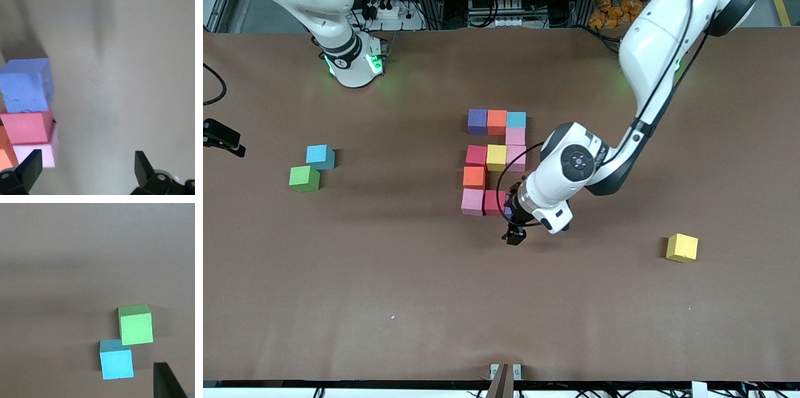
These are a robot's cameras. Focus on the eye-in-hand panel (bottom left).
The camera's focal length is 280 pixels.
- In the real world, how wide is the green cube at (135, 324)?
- About 6.1 centimeters, judging by the image.
